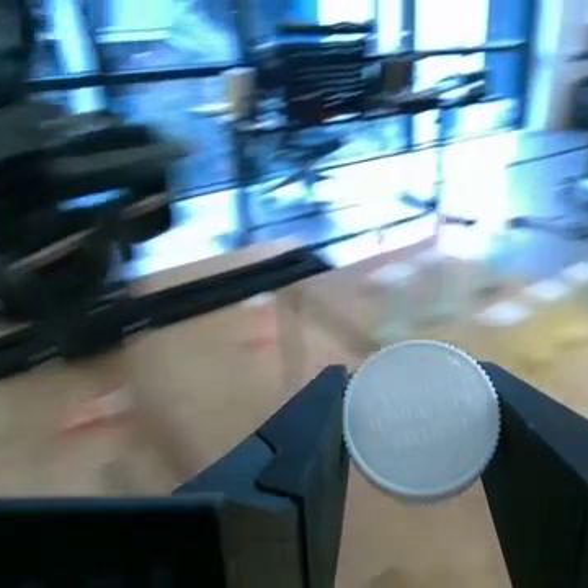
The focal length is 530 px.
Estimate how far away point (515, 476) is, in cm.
7.9
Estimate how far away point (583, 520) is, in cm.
6.0
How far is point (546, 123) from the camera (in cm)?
473.1
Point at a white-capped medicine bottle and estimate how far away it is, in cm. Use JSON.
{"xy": [422, 418], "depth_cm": 8.5}
